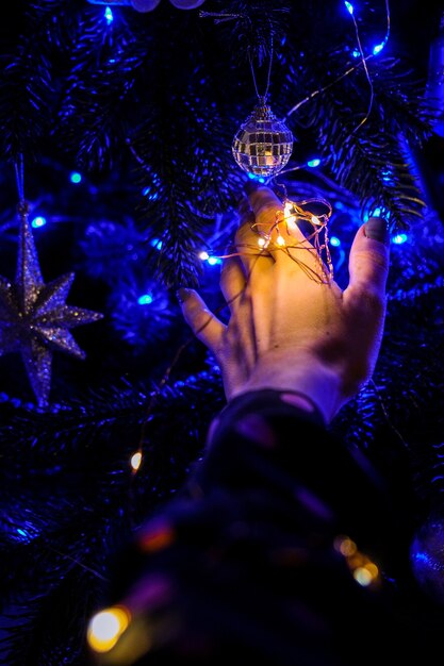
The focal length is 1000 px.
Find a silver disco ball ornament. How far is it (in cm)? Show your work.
Pixel: (262, 143)
Edges: (261, 175), (264, 99)
Size in the image = sqrt((264 - 261)^2 + (175 - 99)^2) = 76 px
Physical size ≈ 4.1 cm
Depth = focal length * physical size / size in the image = 1000 * 4.1 / 76 = 53.9 cm
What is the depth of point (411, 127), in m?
0.58
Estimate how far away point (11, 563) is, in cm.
59.3
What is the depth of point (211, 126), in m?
0.59
